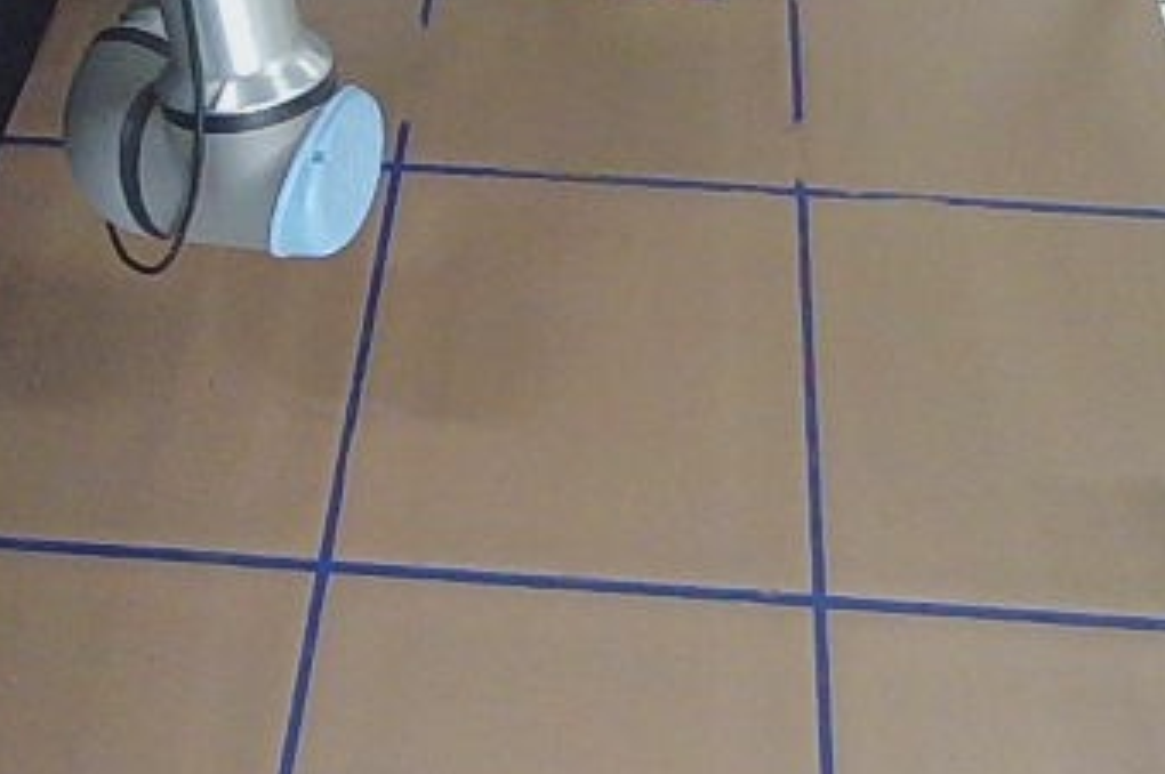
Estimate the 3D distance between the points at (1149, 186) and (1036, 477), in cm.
35.2
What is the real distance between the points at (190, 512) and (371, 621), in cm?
18.3
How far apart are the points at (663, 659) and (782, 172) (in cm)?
49.4
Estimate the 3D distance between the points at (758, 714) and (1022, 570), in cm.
25.0
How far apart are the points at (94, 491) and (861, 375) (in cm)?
66.7
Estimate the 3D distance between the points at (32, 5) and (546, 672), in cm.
102.0
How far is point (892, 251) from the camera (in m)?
1.20
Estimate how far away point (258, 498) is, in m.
1.06
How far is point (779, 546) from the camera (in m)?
1.03
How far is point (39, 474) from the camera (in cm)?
106.7
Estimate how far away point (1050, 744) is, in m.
0.94
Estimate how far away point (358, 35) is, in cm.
135.1
